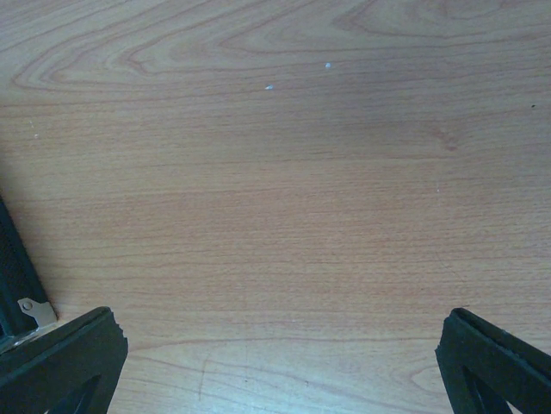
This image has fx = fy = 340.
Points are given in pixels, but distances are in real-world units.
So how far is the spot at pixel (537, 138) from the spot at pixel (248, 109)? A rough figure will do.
approx. 151 millimetres

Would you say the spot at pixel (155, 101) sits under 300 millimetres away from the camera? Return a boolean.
true

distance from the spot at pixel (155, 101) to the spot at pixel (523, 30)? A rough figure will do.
approx. 209 millimetres

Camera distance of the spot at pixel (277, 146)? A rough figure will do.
approx. 196 millimetres

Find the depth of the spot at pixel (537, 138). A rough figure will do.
approx. 163 millimetres

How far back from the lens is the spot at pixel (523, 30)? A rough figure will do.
approx. 167 millimetres

